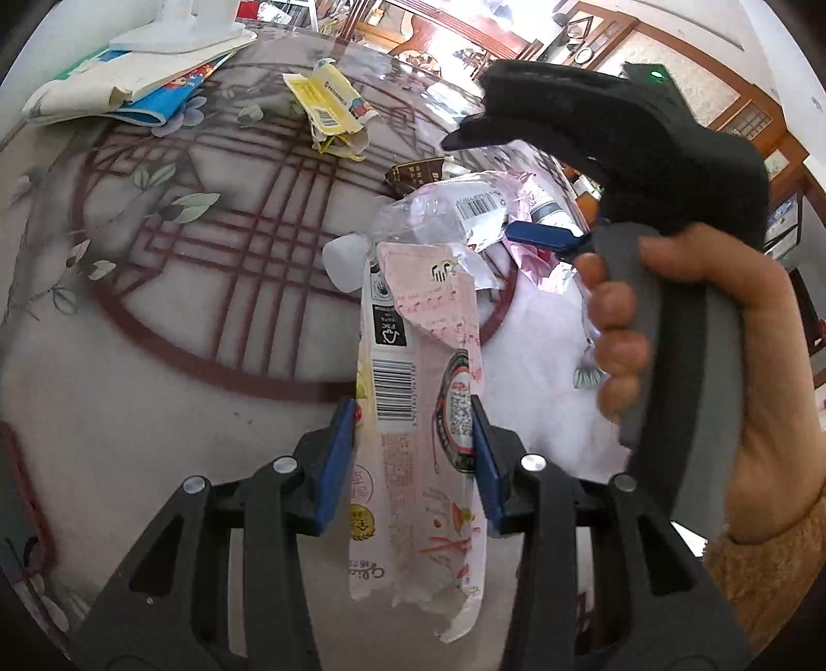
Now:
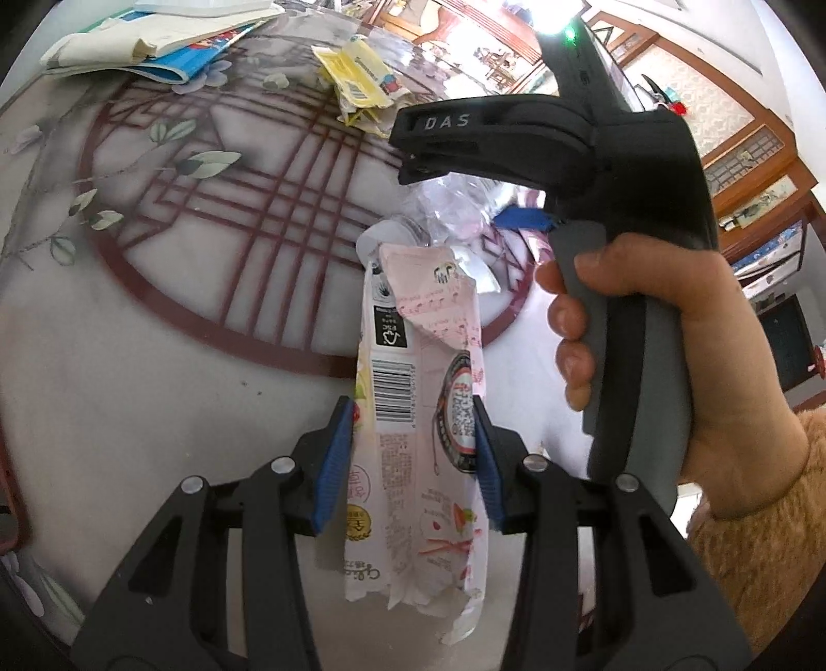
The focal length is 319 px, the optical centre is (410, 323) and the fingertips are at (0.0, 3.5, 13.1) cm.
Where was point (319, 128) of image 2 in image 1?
[294, 159]
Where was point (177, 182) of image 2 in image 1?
[163, 229]
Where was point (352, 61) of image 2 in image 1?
[322, 86]
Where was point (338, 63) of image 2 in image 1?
[309, 90]
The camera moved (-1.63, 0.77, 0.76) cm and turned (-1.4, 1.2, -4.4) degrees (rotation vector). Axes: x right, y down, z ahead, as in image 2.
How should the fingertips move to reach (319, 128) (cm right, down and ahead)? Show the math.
Match in image 1: (294, 159)
Lens distortion: significant, but it mostly cancels in the depth
Corrected for the turn = (294, 159) rotated by (1.4, -1.2, 4.4) degrees = (298, 139)
Parallax in x = 298 - 319 = -21 px
Pixels from centre = 298 - 410 = -112 px
Depth = (focal length × move right - pixels from centre × move ahead) / parallax = (319 × (-1.63) - (-112) × 0.76) / (-21) = (-519.97 - (-85.12)) / (-21) = -434.85 / (-21) = 20.7 cm
Right of the camera ≈ -7.1 cm
Down from the camera ≈ -15.2 cm
Offset = (right, down, depth) - fingertips = (-7.1, -15.2, 20.7) - (0.0, 3.5, 13.1) = (-7.1, -18.7, 7.6) cm
Would closing now pinch that exact spot? no
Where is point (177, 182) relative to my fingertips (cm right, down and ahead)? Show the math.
Match in image 1: (163, 229)
Lens distortion: too large to triangulate
Depth ≈ 13.3 cm
Right of the camera ≈ -13.4 cm
Down from the camera ≈ -8.1 cm
Offset = (right, down, depth) - fingertips = (-13.4, -8.1, 13.3) - (0.0, 3.5, 13.1) = (-13.4, -11.6, 0.2) cm
Would closing now pinch that exact spot? no
